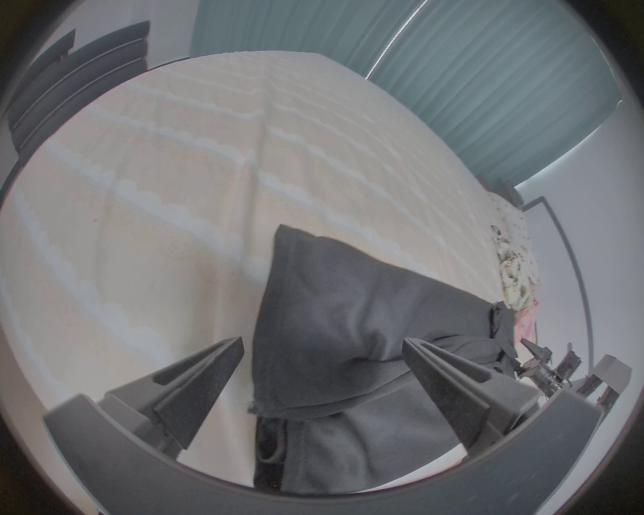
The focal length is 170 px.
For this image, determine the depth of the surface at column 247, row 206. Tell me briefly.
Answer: About 12.5 centimeters.
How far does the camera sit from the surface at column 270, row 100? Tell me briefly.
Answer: 19.6 centimeters.
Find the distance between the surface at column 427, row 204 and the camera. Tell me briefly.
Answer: It's roughly 27.0 centimeters from the lens.
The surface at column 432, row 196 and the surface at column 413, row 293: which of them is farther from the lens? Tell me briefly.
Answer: I think the surface at column 432, row 196.
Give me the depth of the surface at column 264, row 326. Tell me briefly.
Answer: Close to 10.1 centimeters.
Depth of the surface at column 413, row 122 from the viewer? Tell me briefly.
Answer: The surface at column 413, row 122 sits about 60.9 centimeters away.
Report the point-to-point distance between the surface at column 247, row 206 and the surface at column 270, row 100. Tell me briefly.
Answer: Around 20.7 centimeters.
